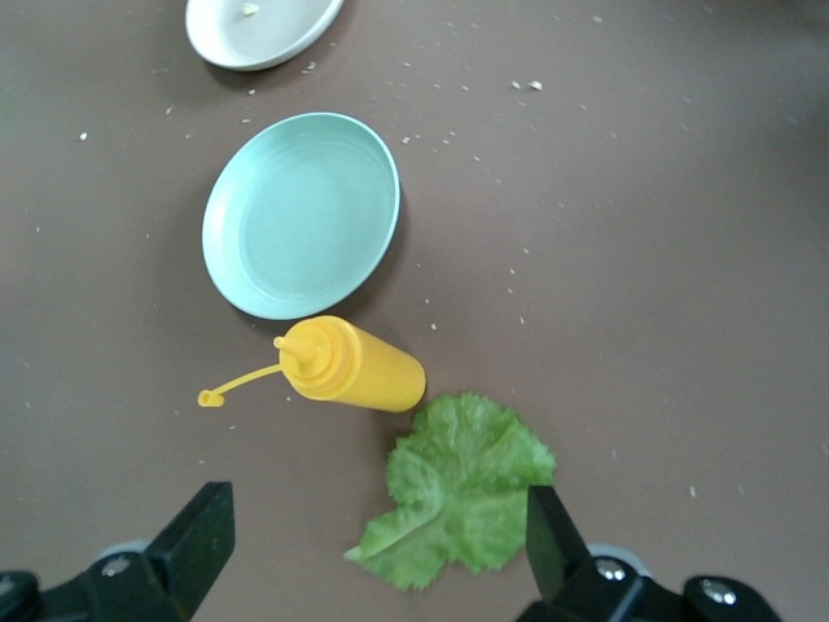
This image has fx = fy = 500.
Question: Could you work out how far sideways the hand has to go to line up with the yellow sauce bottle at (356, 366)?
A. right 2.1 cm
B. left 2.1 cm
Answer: B.

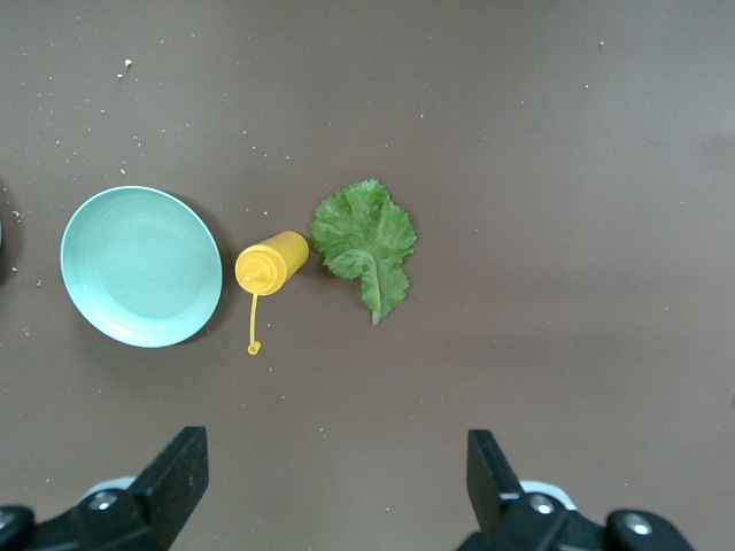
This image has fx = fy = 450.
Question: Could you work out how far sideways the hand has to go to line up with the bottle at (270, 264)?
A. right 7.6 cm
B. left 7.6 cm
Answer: B.

